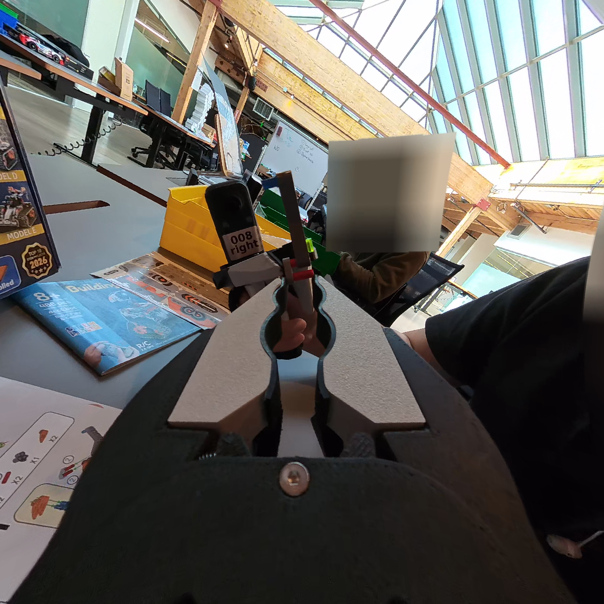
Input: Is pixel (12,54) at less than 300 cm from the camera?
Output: Yes.
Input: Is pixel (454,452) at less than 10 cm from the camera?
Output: Yes.
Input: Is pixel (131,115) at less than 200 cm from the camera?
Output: No.
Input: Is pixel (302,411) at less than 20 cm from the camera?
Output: No.
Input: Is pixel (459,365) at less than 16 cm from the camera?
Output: No.
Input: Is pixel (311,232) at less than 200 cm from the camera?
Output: Yes.
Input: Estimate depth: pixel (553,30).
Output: 372.7 cm.
